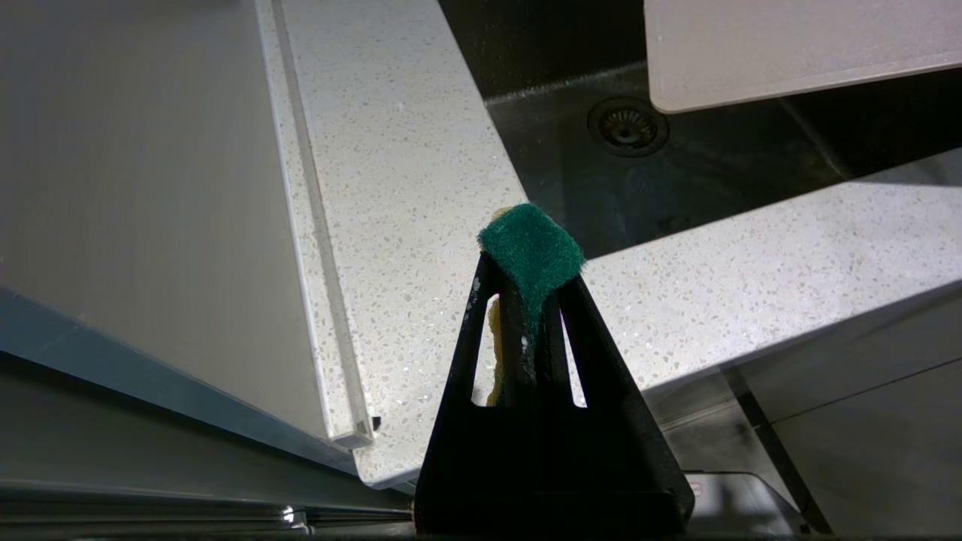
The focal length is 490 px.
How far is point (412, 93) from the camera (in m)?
0.45
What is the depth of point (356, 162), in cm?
40.6
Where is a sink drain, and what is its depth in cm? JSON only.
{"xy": [626, 125], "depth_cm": 71.7}
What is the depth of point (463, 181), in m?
0.39
